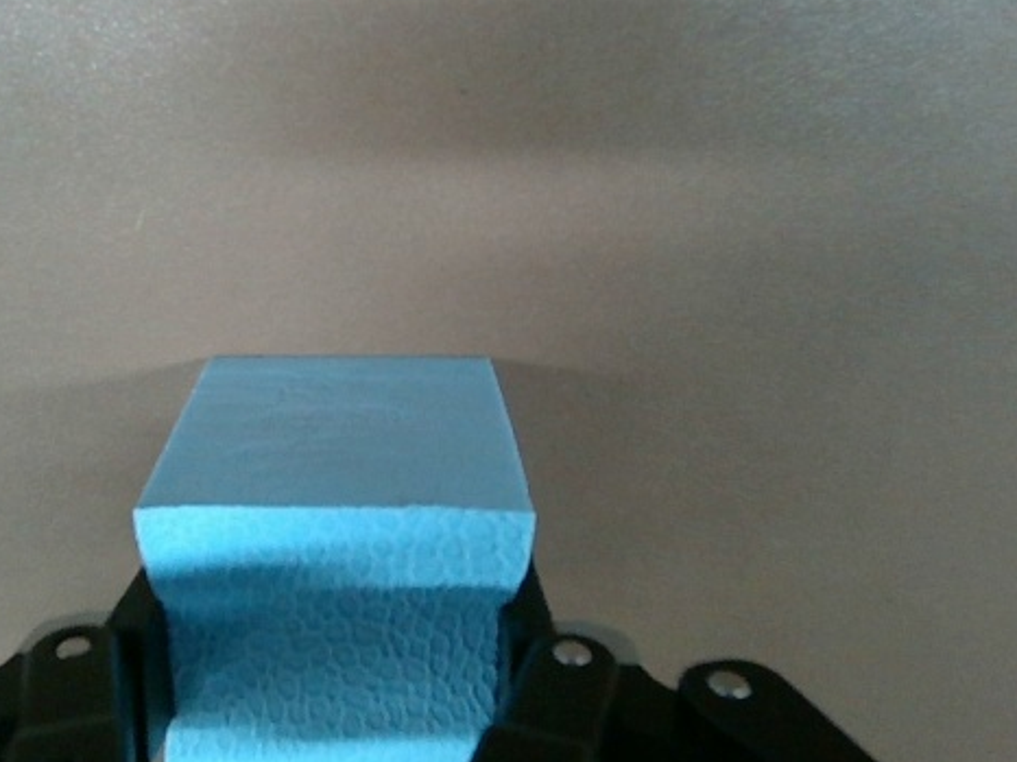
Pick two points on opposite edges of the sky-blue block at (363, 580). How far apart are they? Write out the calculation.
Physical size ≈ 5.4 cm
Opposite edges: (153, 580), (520, 580)
Size in the image = 520 − 153 = 367 px
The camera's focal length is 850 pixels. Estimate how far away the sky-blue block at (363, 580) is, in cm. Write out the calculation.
Distance from the camera = focal length × physical size / size in the image = 850 × 5.4 / 367 = 12.5 cm
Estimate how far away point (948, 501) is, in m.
0.190
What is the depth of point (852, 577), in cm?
19.5
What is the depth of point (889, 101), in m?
0.167
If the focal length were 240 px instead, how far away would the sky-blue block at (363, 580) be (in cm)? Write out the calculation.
Distance from the camera = focal length × physical size / size in the image = 240 × 5.4 / 367 = 3.5 cm
